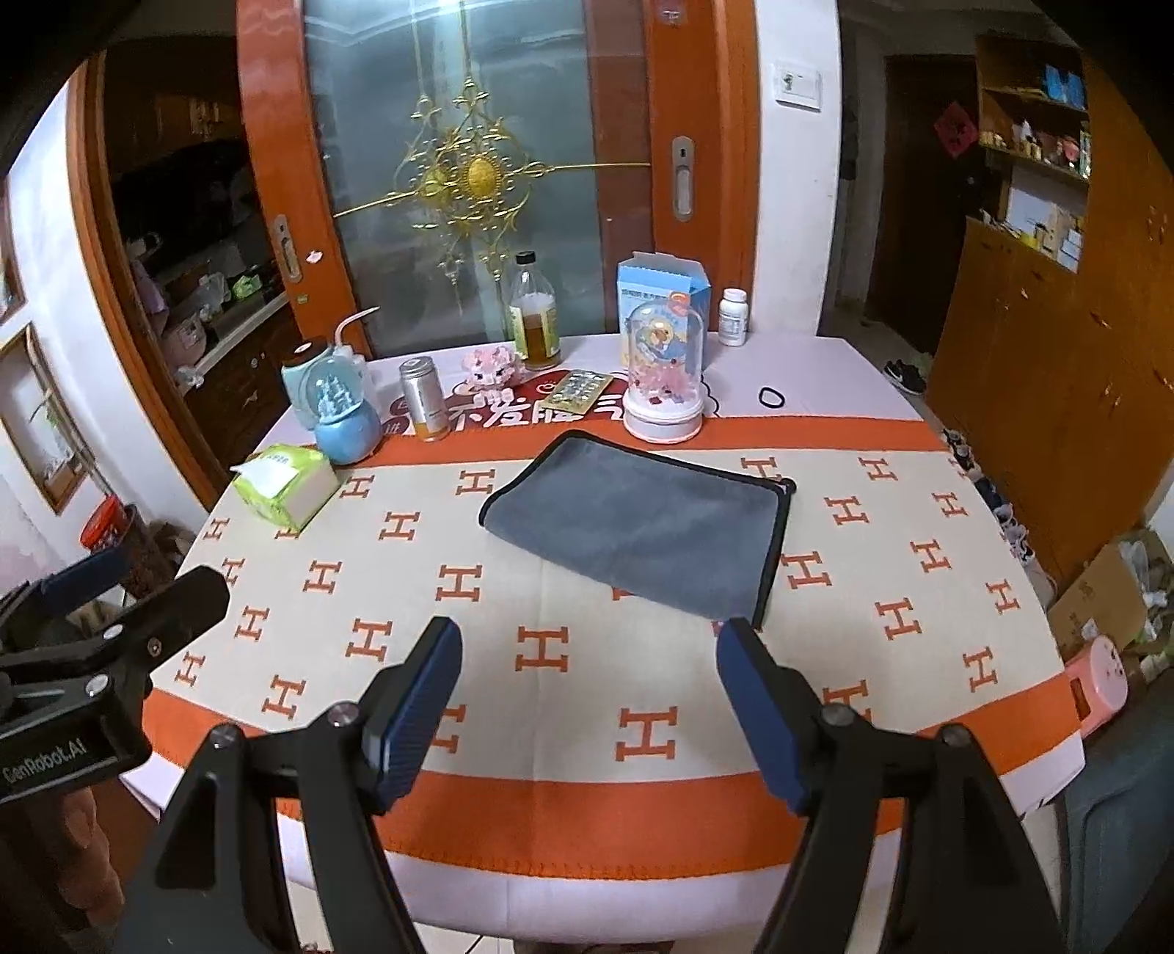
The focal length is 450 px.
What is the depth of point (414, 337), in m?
0.859
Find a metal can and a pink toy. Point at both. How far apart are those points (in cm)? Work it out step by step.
Metal can: pixel (417, 372), depth ≈ 53.3 cm
Pink toy: pixel (491, 365), depth ≈ 61.8 cm
Offset in the image plane ≈ 8.5 cm
Depth offset = 61.8 - 53.3 = 8.5 cm
Distance = √(offset in the image plane² + depth offset²) = √(8.5² + 8.5²) = 12.0 cm
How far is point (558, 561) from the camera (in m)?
0.428
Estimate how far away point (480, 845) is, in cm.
25.3
